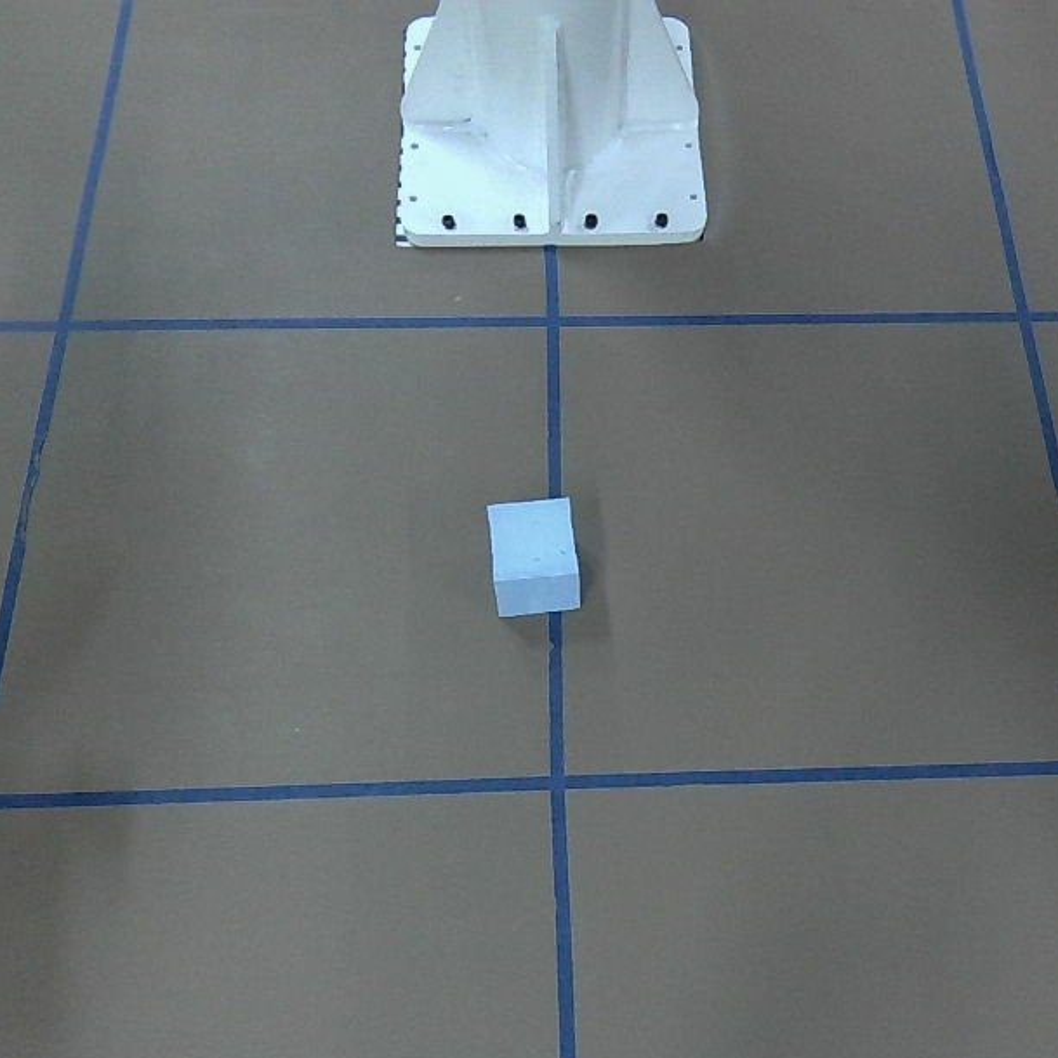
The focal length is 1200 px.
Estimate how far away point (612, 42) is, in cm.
95.8
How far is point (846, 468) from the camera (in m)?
0.955
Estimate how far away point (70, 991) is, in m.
0.759
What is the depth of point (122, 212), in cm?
101.8
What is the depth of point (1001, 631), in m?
0.896
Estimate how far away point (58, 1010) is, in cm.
75.4
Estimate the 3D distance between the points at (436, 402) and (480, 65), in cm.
28.6
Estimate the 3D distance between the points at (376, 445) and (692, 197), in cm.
35.8
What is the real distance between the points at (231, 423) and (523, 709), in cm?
33.4
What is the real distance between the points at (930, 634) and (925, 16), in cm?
67.0
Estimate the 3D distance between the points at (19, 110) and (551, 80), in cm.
49.9
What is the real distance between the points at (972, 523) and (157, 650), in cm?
61.6
